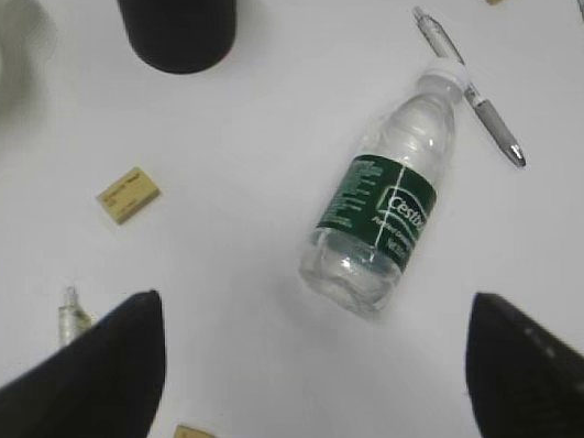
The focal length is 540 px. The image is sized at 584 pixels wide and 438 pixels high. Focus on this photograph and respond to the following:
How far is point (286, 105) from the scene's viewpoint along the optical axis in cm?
34.9

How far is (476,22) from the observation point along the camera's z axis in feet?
1.271

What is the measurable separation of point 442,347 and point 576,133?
18.0 cm

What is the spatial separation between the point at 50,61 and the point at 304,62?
161 mm

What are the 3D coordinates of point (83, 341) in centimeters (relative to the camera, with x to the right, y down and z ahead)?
(-3.6, 2.1, 9.7)

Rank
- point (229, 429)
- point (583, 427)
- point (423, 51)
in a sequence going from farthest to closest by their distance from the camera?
1. point (423, 51)
2. point (229, 429)
3. point (583, 427)

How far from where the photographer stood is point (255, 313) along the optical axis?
311 millimetres

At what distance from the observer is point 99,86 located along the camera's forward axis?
1.111 feet

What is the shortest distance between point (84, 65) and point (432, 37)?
235mm

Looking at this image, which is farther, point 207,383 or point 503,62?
point 503,62

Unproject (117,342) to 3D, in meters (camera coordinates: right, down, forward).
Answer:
(-0.031, 0.022, 0.097)

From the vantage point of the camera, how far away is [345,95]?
0.357 meters

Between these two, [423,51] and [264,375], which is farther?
[423,51]

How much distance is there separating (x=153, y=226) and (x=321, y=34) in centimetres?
17.3

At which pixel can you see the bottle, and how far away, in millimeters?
(383,206), 294 millimeters

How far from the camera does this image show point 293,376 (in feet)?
0.994

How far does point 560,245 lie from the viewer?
0.345m

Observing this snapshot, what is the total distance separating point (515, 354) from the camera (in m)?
0.095
